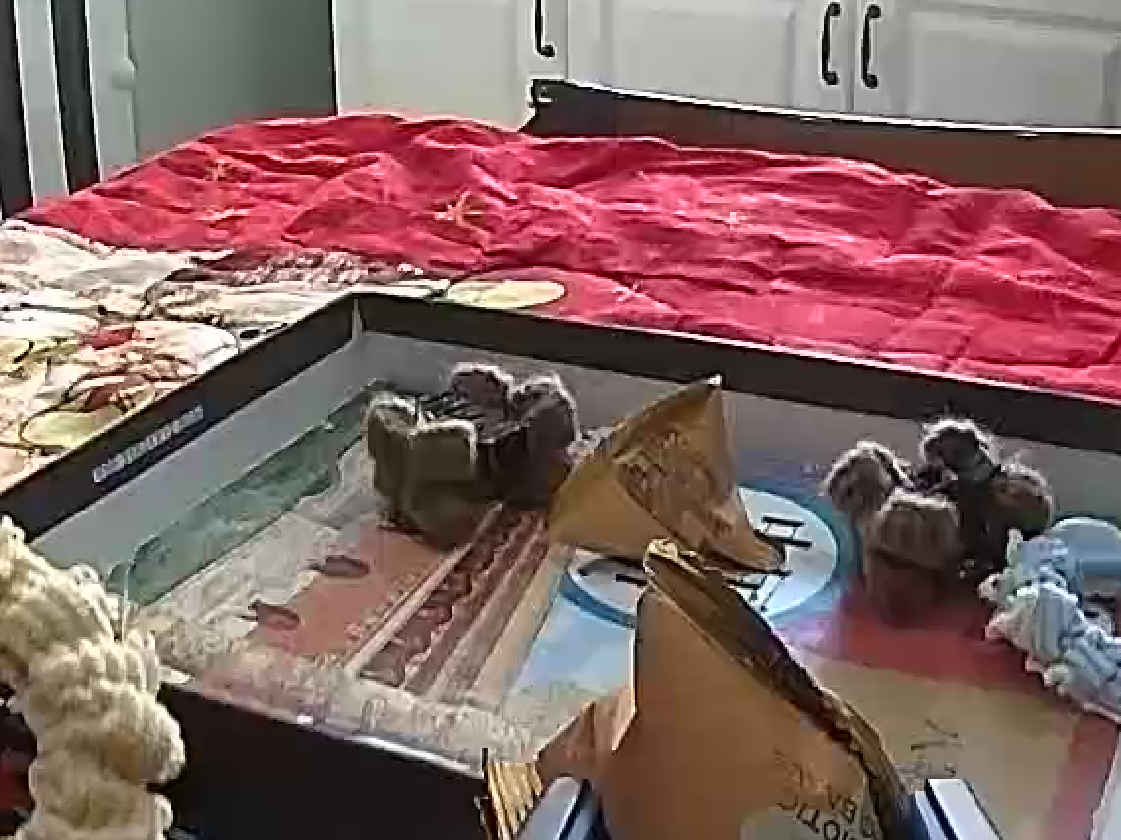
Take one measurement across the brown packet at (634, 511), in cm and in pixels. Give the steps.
Physical span ≈ 5.0 cm
Endpoints: (555, 540), (736, 475)
Span in pixels = √((736 - 555)² + (540 - 475)²) = 192 px
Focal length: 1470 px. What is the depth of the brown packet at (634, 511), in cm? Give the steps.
Depth = focal length · physical span / span in pixels = 1470 · 5.0 / 192 = 38.3 cm
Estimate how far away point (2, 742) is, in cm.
18.0
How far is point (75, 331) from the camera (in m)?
0.560
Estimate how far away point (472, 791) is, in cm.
24.7
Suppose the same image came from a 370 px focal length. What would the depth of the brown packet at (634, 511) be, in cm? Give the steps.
Depth = focal length · physical span / span in pixels = 370 · 5.0 / 192 = 9.6 cm
